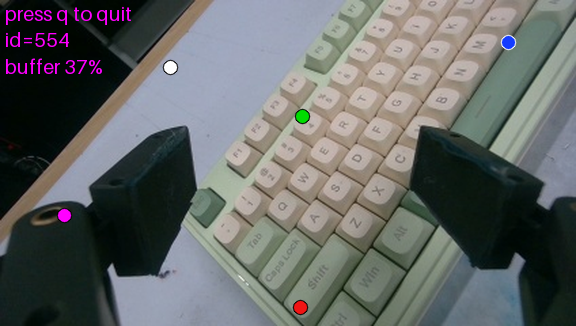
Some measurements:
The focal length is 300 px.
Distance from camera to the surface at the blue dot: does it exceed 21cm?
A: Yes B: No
B

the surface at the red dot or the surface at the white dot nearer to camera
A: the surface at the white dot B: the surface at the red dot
B

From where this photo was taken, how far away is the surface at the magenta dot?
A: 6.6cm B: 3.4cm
A

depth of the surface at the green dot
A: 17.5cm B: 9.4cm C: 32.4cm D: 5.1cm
A

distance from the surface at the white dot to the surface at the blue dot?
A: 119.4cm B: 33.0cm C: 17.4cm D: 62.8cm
B

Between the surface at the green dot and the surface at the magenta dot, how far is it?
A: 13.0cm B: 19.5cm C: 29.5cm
A

